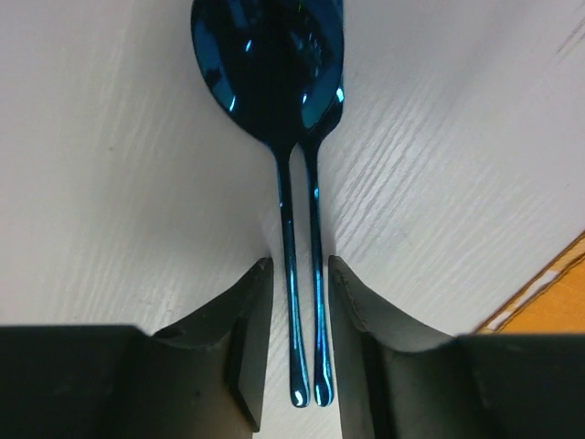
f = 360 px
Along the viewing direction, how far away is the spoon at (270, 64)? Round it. around 4 inches
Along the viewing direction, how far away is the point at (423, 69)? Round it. around 4 inches
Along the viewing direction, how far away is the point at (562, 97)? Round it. around 5 inches
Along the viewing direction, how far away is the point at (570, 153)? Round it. around 5 inches
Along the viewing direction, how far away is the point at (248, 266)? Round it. around 6 inches
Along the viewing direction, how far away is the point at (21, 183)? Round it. around 5 inches
